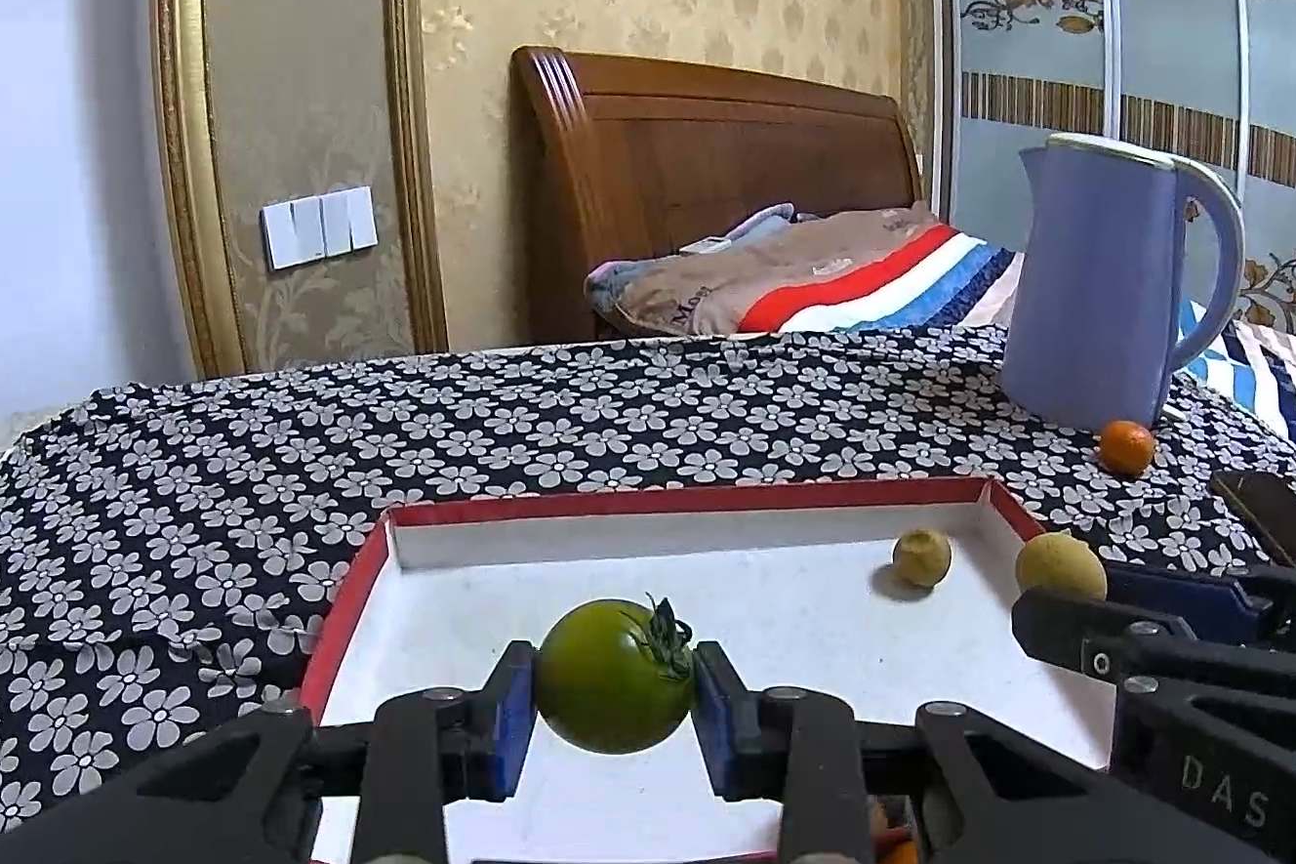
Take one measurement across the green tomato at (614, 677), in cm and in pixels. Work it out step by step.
Real size ~ 3.1 cm
Edges: (614, 599), (614, 753)
Apparent size = 753 - 599 = 154 px
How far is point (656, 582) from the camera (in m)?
0.34
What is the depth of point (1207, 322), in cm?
43.8
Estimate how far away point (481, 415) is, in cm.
53.3
